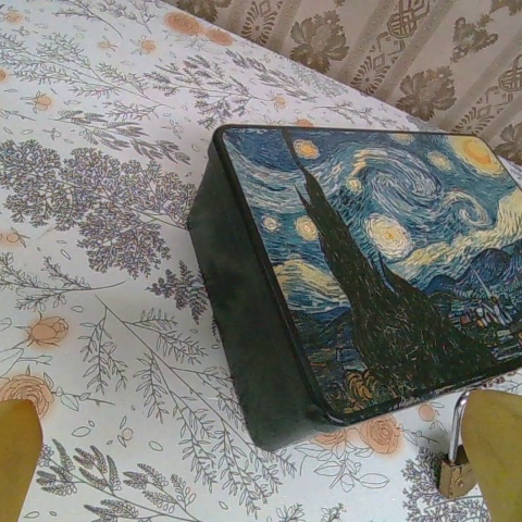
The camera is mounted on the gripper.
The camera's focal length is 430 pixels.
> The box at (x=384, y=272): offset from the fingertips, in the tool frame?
Move 76 mm right, 35 mm down and 137 mm forward.
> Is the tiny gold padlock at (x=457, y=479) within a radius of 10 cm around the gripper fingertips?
No
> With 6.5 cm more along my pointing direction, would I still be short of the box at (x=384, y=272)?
Yes
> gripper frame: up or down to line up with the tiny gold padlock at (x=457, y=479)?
You'd move down.
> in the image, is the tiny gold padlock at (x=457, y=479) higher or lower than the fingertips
The tiny gold padlock at (x=457, y=479) is lower in the image.
